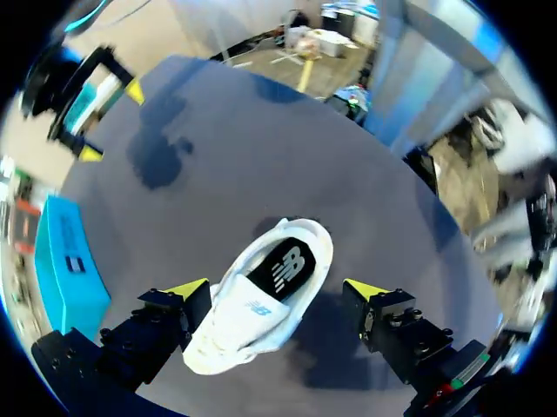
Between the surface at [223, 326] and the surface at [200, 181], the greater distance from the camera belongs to the surface at [200, 181].
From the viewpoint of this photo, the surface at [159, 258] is 27.4 cm away.
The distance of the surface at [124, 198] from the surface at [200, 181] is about 21.2 cm.
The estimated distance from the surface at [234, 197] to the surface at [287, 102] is 23.1 cm.
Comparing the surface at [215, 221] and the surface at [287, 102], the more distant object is the surface at [287, 102].
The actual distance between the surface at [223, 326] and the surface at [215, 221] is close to 16.6 cm.
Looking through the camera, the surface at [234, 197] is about 29.2 cm away.
